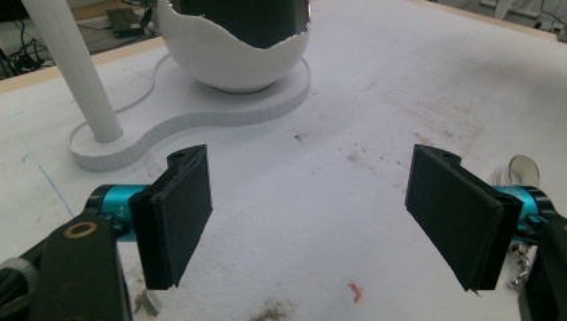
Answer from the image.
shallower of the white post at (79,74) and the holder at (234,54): The white post
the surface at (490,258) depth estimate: 7.1 centimetres
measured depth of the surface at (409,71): 36.6 centimetres
